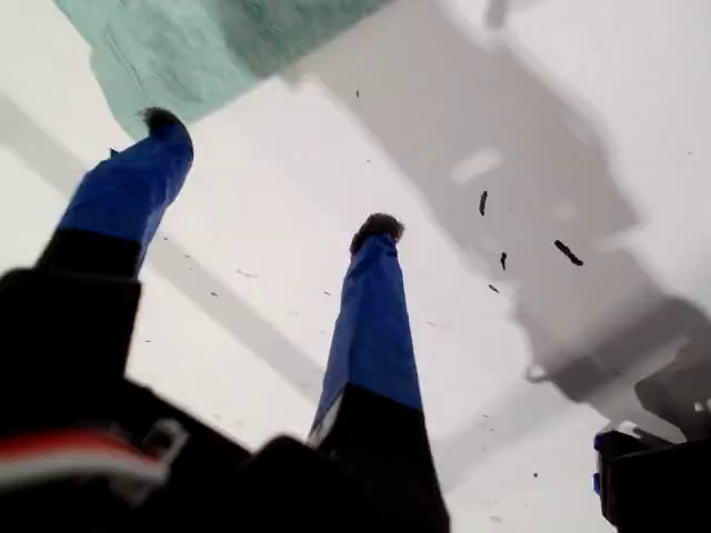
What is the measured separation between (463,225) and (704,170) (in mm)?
80

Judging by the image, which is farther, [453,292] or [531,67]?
[453,292]

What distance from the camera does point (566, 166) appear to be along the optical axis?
0.184 meters

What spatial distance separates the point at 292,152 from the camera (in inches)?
8.56

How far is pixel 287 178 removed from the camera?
22.7cm

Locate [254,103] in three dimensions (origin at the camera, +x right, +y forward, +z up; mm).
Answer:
(-37, 207, 62)

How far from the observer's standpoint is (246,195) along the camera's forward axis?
0.790 ft

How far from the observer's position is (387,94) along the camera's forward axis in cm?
18.9

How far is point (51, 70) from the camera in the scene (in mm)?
224

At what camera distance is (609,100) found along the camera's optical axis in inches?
6.59

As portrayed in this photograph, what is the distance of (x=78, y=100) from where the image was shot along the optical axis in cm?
23.1

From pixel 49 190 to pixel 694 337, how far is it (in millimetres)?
299

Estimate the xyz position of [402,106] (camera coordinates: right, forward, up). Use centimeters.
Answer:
(1.8, 19.0, 5.6)

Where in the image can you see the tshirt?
[179,57]

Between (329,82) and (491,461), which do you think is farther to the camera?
(491,461)

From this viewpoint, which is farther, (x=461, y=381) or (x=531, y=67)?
(x=461, y=381)

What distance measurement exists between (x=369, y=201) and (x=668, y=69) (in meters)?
0.110

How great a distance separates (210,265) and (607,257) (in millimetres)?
185
